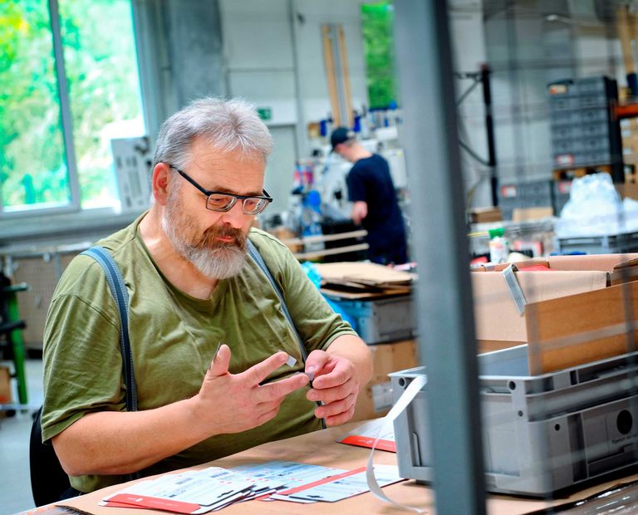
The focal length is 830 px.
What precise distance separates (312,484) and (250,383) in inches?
8.7

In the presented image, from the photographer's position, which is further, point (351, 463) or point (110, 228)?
point (110, 228)

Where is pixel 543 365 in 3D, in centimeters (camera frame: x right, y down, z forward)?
(32, 15, 117)

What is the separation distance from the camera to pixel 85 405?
157 centimetres

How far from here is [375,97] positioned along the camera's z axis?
93cm

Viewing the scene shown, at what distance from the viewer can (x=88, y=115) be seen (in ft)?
30.0

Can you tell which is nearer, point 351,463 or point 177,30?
point 351,463

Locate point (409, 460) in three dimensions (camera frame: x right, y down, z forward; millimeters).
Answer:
(144, 322, 1311)

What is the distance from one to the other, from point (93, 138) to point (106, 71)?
806 millimetres

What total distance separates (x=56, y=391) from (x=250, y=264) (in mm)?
572

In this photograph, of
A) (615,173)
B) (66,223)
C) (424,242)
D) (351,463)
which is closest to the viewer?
(424,242)

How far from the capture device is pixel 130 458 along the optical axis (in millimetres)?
1569

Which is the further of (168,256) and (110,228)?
(110,228)

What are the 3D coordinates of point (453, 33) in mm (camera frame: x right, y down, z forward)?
(111, -186, 686)

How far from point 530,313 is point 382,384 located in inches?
87.5

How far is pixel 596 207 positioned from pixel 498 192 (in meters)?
2.66

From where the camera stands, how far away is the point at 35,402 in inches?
238

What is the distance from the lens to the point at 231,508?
1310 millimetres

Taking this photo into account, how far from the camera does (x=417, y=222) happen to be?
0.69 metres

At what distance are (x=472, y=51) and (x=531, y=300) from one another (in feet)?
1.86

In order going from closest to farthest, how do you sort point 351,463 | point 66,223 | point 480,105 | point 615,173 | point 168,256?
point 480,105, point 351,463, point 168,256, point 615,173, point 66,223

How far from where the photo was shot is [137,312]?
170 centimetres

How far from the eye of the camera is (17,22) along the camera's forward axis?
8.59m
